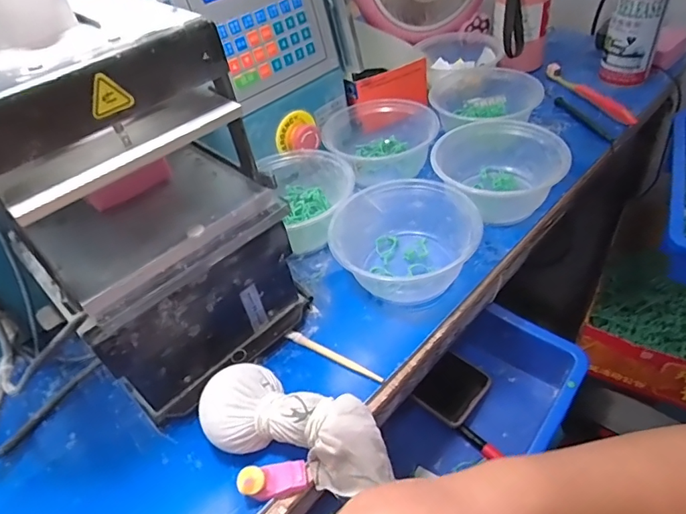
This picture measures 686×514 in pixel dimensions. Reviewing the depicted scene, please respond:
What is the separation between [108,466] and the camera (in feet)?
1.230

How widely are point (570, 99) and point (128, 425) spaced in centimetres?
64.3

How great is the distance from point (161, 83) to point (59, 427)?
0.997 ft

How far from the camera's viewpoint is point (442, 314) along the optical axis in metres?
0.431

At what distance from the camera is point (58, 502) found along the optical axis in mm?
362

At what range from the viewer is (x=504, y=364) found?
0.524m

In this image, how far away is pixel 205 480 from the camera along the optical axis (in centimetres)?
35.4

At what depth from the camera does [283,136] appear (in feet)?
1.800

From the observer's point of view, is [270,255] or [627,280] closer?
[270,255]

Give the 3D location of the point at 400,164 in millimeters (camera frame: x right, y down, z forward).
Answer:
(70, -112, 572)

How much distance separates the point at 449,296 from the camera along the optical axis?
441mm

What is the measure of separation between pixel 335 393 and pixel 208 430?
0.099 m

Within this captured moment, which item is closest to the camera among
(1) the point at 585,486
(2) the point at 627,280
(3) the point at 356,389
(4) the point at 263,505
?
(1) the point at 585,486

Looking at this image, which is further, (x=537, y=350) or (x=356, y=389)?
(x=537, y=350)

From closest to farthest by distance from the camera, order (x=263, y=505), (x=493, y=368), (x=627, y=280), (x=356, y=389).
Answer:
(x=263, y=505) < (x=356, y=389) < (x=493, y=368) < (x=627, y=280)

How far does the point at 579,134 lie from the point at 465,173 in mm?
178

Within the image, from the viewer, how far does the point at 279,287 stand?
0.418 m

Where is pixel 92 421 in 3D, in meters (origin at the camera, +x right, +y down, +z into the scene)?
(-0.205, 0.135, 0.404)

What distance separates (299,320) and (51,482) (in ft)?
0.721

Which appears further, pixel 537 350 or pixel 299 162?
pixel 299 162

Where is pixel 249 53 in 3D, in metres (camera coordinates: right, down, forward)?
(-0.093, -0.205, 0.485)

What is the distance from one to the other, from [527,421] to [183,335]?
35.2 centimetres

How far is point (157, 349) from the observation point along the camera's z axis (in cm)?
35.2
